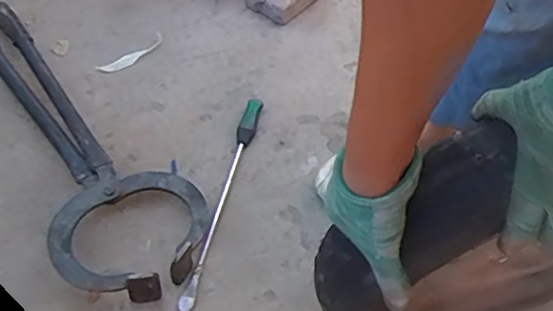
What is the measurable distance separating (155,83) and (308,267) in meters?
0.45

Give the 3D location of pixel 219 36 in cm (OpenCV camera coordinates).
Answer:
(-11.0, -23.1, 111.3)

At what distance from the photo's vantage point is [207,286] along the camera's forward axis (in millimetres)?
796

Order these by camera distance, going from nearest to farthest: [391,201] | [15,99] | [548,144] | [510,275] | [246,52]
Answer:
[548,144] < [391,201] < [510,275] < [15,99] < [246,52]

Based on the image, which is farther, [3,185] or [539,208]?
[3,185]

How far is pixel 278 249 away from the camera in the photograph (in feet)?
2.75

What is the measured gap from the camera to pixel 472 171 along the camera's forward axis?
41.2cm

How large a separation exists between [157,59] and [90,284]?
18.47 inches

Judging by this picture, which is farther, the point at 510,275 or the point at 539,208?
the point at 510,275

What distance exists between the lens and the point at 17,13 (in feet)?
3.61

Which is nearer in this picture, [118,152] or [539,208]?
[539,208]

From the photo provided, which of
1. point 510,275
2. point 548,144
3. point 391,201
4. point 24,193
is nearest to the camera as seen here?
point 548,144

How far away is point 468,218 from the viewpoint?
1.403ft

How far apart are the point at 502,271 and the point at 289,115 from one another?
0.48 metres

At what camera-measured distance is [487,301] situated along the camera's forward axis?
68.4 cm

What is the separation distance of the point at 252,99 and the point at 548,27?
56.0 centimetres

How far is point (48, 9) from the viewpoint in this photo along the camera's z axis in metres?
1.13

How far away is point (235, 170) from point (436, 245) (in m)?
0.51

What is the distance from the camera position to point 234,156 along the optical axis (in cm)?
94.0

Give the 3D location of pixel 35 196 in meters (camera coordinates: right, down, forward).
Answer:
(-0.354, 0.060, 0.876)

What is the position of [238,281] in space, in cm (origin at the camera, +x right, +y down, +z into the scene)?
(-5.2, 17.5, 80.4)

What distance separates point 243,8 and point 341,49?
229 millimetres

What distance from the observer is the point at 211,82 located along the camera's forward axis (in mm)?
1040
